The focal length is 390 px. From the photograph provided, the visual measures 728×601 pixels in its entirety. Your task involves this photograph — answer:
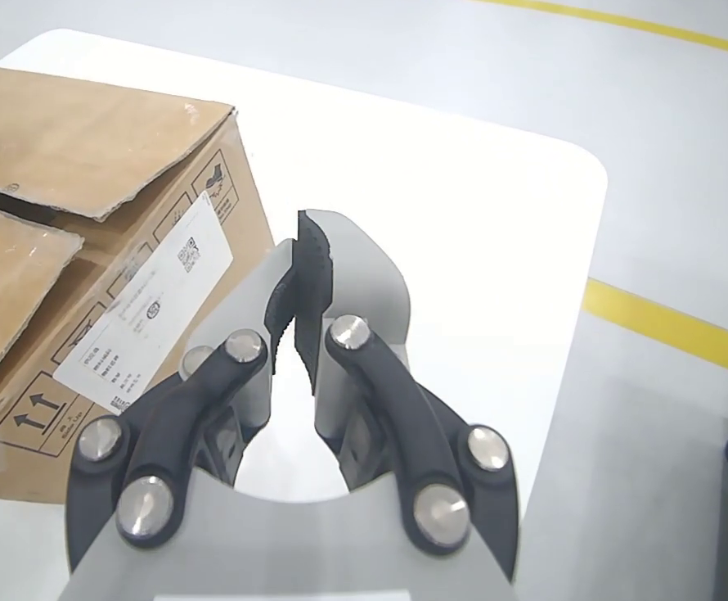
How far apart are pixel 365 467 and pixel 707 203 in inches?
59.94

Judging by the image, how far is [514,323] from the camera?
347mm

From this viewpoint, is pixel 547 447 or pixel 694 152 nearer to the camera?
pixel 547 447

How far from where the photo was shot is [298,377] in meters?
0.322

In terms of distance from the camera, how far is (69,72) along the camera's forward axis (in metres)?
0.536

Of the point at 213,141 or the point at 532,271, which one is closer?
the point at 213,141

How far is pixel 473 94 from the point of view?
143.2cm

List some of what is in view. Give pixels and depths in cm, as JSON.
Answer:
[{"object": "white label", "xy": [144, 307], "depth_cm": 19.7}]

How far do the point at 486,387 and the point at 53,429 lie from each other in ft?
0.919

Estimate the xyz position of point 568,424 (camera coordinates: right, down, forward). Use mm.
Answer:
(418, 257, 910)

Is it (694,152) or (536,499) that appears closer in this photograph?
(536,499)

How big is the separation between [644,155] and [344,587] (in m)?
1.597

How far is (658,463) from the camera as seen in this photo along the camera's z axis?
880 mm

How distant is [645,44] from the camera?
5.214ft

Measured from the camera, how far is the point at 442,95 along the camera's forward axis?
56.34 inches

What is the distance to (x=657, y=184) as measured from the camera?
1233mm

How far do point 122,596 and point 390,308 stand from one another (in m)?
0.074

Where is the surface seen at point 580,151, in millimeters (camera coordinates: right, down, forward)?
(232, -158, 435)
